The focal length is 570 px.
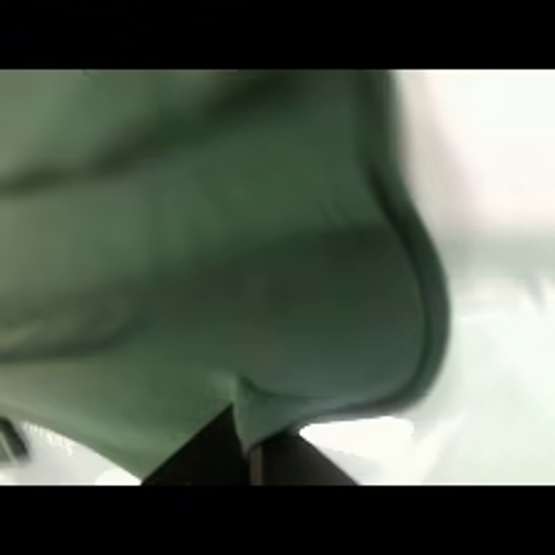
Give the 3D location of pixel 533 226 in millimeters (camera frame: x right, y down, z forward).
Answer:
(82, -23, 159)

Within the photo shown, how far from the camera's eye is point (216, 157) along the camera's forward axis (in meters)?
0.201

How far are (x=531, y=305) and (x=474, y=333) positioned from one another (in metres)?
0.021

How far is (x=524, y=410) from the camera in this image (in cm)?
18.5

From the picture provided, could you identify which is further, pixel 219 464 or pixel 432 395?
pixel 432 395

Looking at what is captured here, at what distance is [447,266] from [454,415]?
2.23 inches

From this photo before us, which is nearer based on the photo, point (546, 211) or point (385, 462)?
point (546, 211)

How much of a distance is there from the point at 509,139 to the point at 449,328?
0.209 feet

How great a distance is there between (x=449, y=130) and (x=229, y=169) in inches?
2.95

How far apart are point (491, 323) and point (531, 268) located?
2.3 cm

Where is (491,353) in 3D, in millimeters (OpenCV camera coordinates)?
(81, 14, 184)

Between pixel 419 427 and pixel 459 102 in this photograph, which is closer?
pixel 459 102

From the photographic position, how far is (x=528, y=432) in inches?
7.37

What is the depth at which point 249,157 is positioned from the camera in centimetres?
19.6

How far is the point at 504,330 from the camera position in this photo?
178 mm

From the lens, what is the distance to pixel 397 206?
18.4 centimetres

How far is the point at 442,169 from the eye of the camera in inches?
6.68

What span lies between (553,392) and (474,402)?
0.086 ft

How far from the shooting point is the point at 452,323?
7.43 inches

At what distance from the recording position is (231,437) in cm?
16.1

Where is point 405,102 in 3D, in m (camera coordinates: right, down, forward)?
(0.048, -0.061, 0.168)
